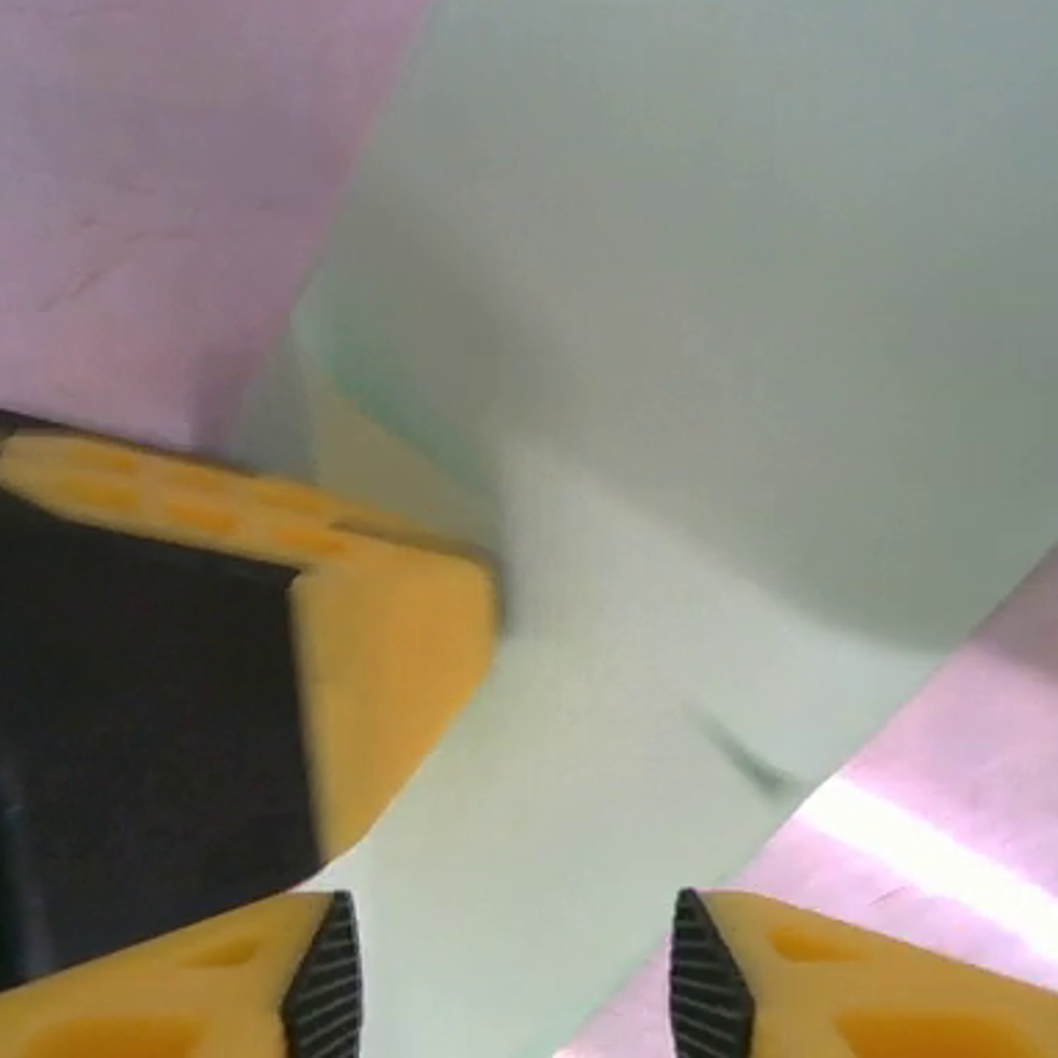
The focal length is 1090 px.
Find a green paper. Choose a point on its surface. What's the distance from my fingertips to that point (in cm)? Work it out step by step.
Where the fingertips would meet: pixel (515, 946), depth: about 9.3 cm
Green paper: pixel (808, 216), depth: about 12.0 cm
Forward = object depth - fingertip depth = 12.0 - 9.3 = 2.7 cm
Right of the fingertips: about 3.3 cm
Down from the fingertips: about -7.0 cm
Total distance = sqrt(forward^2 + right^2 + down^2) = sqrt(2.7^2 + 3.3^2 + (-7.0)^2) = 8.2 cm
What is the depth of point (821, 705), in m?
0.13
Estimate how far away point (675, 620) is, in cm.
13.8
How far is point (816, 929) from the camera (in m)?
0.08
